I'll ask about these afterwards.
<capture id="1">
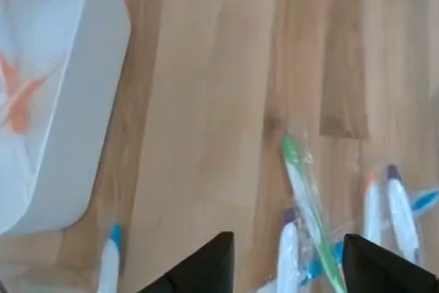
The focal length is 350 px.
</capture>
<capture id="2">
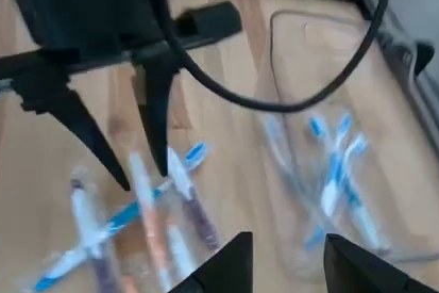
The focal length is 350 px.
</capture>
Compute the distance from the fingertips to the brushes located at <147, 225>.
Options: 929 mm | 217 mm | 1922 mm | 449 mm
217 mm
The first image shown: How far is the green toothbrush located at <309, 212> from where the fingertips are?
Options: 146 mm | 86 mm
146 mm
